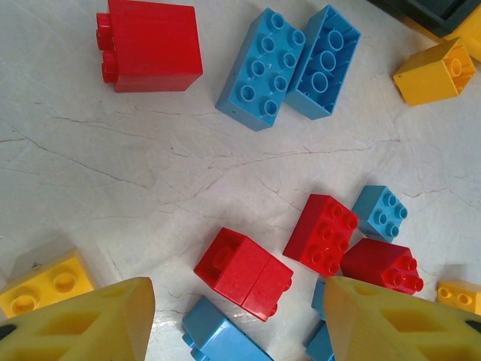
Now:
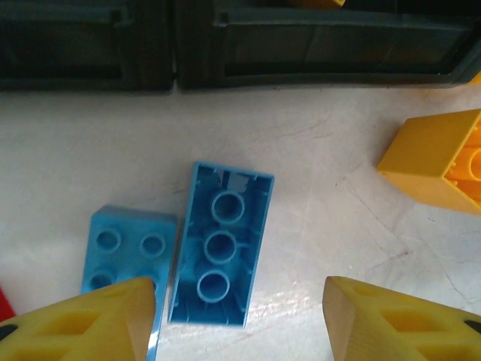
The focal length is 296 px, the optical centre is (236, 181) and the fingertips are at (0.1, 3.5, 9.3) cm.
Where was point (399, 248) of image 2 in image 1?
[395, 135]
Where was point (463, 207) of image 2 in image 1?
[445, 94]
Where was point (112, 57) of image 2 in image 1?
out of view
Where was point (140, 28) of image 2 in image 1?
out of view
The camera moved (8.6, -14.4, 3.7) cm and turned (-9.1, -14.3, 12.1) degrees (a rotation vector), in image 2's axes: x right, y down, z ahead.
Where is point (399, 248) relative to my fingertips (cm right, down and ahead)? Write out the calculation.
Match in image 1: (395, 135)
Lens distortion: small
Without the rotation = (395, 135) rotated by (9.1, 14.3, -12.1) degrees = (497, 21)
Parallax in y = 21 - 248 = -227 px
Pixels from centre = 21 - 181 = -160 px
Depth = (focal length · move down - pixels from centre · move ahead) / parallax = (296 · (-14.4) - (-160) · 3.7) / (-227) = (-4262.4 - (-592)) / (-227) = -3670.4 / (-227) = 16.2 cm
Right of the camera = (x - centre x) · depth / focal length = (399 - 236) · 16.2 / 296 = 8.9 cm
Down from the camera = (y - centre y) · depth / focal length = (248 - 181) · 16.2 / 296 = 3.7 cm
Offset = (right, down, depth) - fingertips = (8.9, 3.7, 16.2) - (0.1, 3.5, 9.3) = (8.8, 0.2, 6.9) cm
Between the fingers? no
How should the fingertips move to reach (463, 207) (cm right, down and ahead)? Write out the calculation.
Match in image 1: (445, 94)
Lens distortion: small
Without the rotation = (445, 94) rotated by (9.1, 14.3, -12.1) degrees = (570, -60)
Parallax in y = -60 - 207 = -267 px
Pixels from centre = -60 - 181 = -241 px
Depth = (focal length · move down - pixels from centre · move ahead) / parallax = (296 · (-14.4) - (-241) · 3.7) / (-267) = (-4262.4 - (-891.7)) / (-267) = -3370.7 / (-267) = 12.6 cm
Right of the camera = (x - centre x) · depth / focal length = (463 - 236) · 12.6 / 296 = 9.7 cm
Down from the camera = (y - centre y) · depth / focal length = (207 - 181) · 12.6 / 296 = 1.1 cm
Offset = (right, down, depth) - fingertips = (9.7, 1.1, 12.6) - (0.1, 3.5, 9.3) = (9.6, -2.4, 3.3) cm
Between the fingers? no
